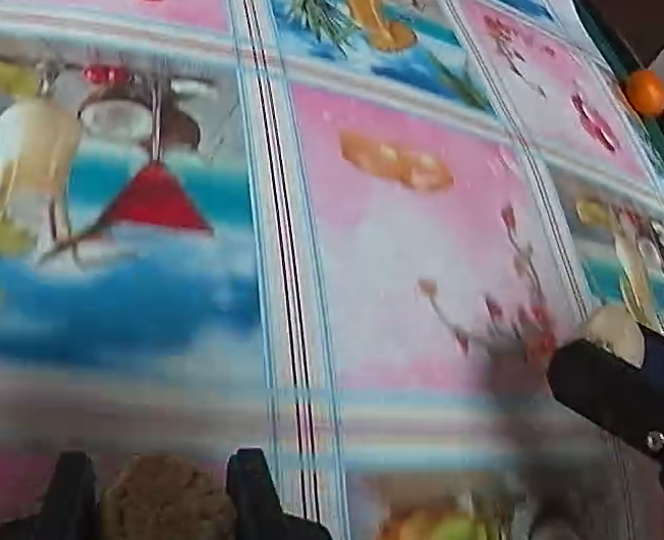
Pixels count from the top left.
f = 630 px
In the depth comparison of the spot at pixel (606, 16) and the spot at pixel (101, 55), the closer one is the spot at pixel (101, 55).
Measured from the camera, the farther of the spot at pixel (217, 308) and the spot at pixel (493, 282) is the spot at pixel (493, 282).
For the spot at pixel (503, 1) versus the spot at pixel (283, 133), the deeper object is the spot at pixel (503, 1).
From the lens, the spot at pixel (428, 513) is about 6.8 in away.
